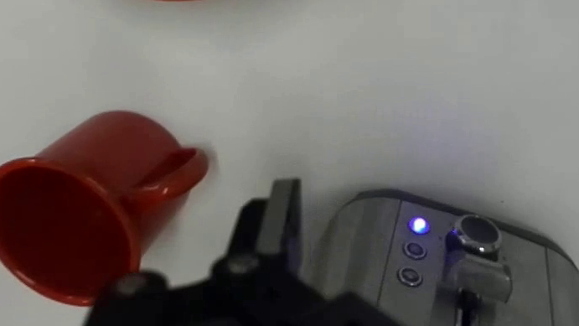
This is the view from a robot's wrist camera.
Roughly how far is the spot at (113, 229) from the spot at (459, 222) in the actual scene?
20.2 centimetres.

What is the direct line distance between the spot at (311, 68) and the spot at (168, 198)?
10.1 centimetres.

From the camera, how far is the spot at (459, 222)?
29.2 centimetres.

